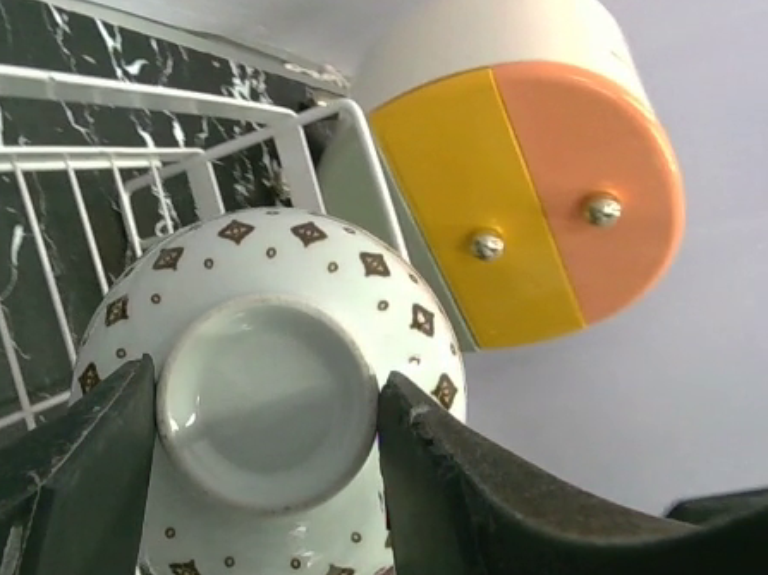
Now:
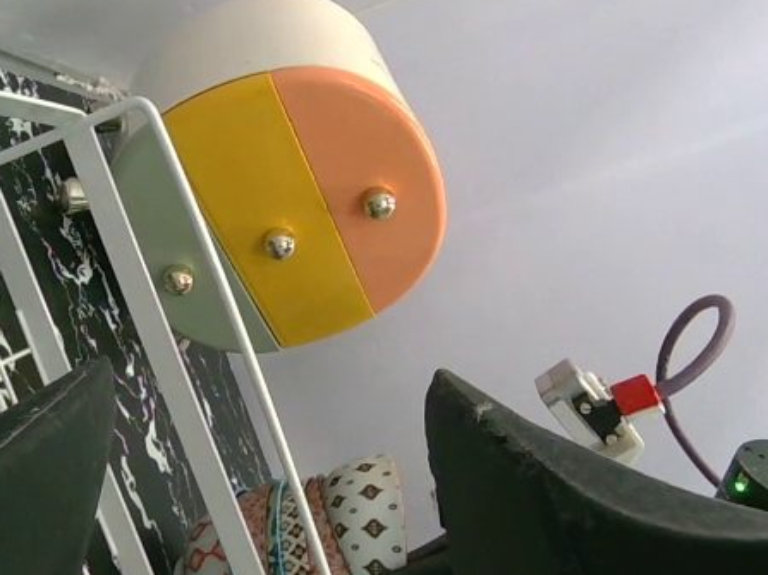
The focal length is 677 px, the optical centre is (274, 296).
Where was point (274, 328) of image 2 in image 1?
[473, 328]
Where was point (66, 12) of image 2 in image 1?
[296, 5]
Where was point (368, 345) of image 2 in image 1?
[580, 355]
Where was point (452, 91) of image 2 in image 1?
[715, 82]
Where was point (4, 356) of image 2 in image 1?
hidden
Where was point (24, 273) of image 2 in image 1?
hidden
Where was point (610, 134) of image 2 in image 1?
out of view
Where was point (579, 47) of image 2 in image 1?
out of view
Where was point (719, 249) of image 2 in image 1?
out of view
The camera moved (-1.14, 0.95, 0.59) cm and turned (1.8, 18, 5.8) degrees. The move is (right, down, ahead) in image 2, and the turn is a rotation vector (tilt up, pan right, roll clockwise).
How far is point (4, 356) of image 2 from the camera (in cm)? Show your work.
Match in image 1: hidden, so can't triangulate
Estimated depth ≈ 36.1 cm
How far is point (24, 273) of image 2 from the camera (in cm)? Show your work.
Match in image 1: hidden, so can't triangulate
Estimated depth ≈ 30.4 cm
